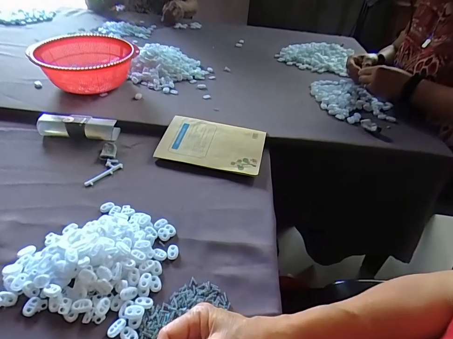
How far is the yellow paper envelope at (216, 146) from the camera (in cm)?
60.2
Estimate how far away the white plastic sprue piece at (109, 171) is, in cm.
54.1
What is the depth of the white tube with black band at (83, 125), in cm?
61.5
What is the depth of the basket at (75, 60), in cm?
73.4
